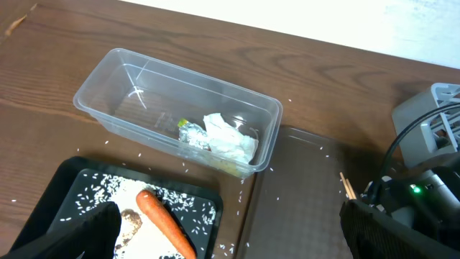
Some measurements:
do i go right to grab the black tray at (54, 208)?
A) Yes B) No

B

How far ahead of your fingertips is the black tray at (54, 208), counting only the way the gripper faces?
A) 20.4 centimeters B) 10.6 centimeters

A

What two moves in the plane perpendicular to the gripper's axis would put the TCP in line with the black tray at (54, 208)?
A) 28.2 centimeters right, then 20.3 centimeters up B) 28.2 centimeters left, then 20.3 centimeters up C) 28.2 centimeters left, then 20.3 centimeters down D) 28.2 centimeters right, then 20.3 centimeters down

C

